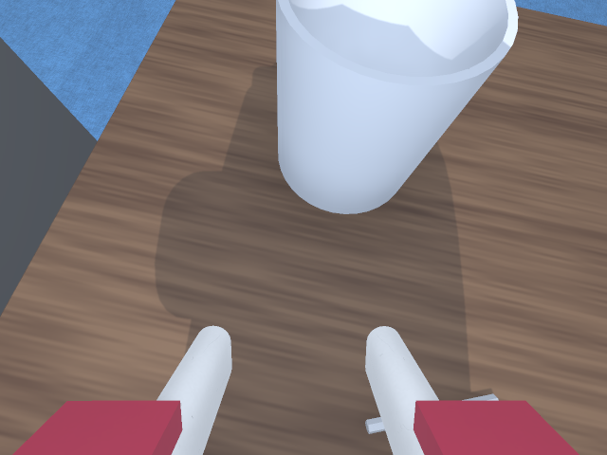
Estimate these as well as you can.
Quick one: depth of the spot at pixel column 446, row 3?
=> 113 mm
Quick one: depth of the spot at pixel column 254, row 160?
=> 165 mm
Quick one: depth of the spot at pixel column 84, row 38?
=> 1341 mm
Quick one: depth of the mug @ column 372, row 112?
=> 87 mm
